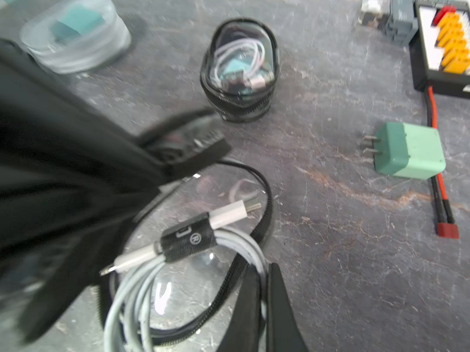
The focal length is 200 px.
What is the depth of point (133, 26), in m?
0.27
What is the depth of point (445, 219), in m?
0.17
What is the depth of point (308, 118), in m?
0.21
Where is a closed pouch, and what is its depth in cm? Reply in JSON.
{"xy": [240, 69], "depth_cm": 19.2}
